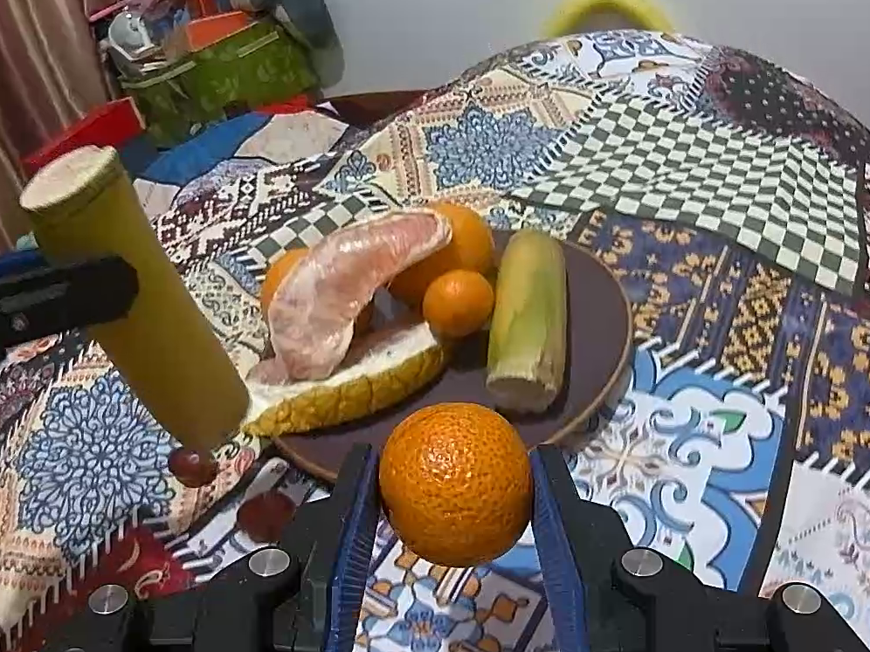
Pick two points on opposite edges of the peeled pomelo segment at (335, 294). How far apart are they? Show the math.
Actual size ≈ 10.0 cm
Opposite edges: (273, 364), (410, 210)
Apparent size = √((410 - 273)² + (364 - 210)²) = 206 px
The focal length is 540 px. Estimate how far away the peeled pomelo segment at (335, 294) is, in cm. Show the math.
Distance from the camera = focal length × actual size / apparent size = 540 × 10.0 / 206 = 26.2 cm
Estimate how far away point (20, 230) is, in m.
1.403
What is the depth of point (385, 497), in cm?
11.1
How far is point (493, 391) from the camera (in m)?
0.225
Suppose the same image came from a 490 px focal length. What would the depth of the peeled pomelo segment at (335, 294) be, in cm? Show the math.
Distance from the camera = focal length × actual size / apparent size = 490 × 10.0 / 206 = 23.8 cm
